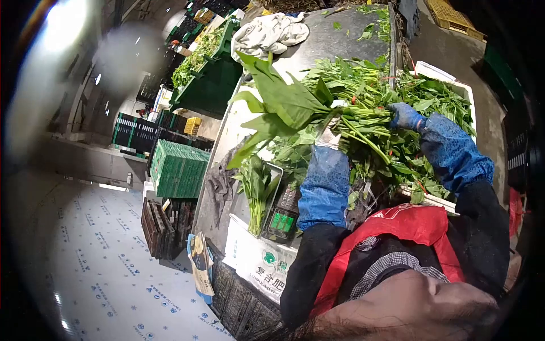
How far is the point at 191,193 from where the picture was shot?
1593 millimetres

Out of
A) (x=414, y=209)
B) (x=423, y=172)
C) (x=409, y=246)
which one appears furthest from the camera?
(x=423, y=172)

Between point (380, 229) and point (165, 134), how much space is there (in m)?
2.193

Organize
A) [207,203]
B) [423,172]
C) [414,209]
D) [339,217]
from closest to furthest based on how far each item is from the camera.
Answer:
1. [414,209]
2. [339,217]
3. [423,172]
4. [207,203]

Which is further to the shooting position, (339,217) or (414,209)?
(339,217)

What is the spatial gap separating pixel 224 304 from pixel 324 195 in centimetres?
117.1

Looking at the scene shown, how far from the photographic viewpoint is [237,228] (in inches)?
40.37

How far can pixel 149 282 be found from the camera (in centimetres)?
112.7

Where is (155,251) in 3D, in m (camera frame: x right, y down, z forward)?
(-1.239, 0.859, 1.408)

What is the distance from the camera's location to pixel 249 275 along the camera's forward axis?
0.867m

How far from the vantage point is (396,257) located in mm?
165

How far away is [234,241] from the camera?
1.018 meters

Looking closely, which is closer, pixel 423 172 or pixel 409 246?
pixel 409 246

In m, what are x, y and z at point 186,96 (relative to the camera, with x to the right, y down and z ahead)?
(-0.912, -0.790, 1.585)

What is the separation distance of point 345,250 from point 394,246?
3.53 inches

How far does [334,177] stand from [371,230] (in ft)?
0.637

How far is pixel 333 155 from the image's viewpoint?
410mm

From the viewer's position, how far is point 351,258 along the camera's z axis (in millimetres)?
241

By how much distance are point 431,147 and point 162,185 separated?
1.705m

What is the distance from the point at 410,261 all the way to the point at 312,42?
124.0cm

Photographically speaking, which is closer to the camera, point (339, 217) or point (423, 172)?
point (339, 217)

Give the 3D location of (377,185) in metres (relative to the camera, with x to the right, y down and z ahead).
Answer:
(0.437, 0.065, 0.634)

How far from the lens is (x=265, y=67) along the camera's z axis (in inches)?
11.80
